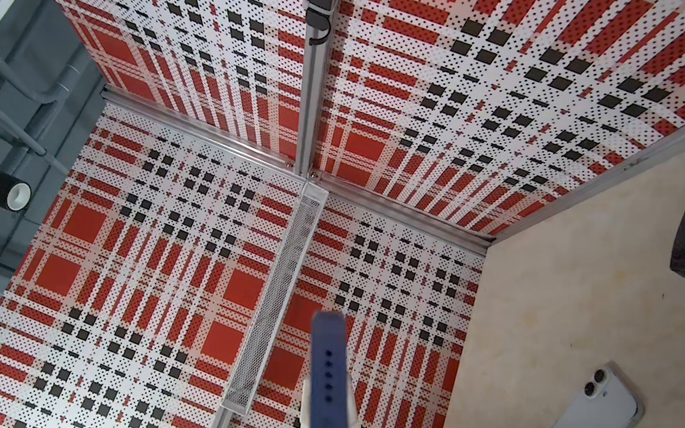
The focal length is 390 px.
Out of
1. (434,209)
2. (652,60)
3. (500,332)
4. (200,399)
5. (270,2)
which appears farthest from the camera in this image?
(434,209)

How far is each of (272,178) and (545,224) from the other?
56.7cm

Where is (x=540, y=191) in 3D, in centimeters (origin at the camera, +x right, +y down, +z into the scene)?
(35.6, -3.4, 74.5)

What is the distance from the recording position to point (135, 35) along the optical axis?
2.293 feet

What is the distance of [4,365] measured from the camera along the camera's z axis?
709 millimetres

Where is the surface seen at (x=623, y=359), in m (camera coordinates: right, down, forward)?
(0.304, 0.150, 0.434)

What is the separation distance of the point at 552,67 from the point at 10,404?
3.464 ft

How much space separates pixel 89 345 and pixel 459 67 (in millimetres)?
824

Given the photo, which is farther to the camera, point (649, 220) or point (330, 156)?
point (330, 156)

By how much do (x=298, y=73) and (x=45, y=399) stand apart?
756 mm

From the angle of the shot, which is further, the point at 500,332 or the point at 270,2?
the point at 500,332

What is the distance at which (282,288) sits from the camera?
803mm

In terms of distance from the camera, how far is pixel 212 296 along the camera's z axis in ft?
2.69

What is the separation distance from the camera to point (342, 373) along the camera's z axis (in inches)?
3.20

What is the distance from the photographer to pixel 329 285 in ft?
2.85

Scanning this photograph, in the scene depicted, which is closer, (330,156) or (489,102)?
(489,102)

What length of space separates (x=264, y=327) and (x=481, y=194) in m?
0.50

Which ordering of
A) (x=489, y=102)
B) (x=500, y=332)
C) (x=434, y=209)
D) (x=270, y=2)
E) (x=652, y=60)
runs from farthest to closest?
(x=434, y=209)
(x=500, y=332)
(x=489, y=102)
(x=270, y=2)
(x=652, y=60)

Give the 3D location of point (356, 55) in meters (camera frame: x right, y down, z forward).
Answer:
(0.018, -0.210, 0.589)

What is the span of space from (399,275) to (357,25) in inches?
20.68

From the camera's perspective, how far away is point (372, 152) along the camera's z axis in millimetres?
789

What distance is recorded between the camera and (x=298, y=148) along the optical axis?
2.600 ft

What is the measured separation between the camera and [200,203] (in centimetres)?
87.8
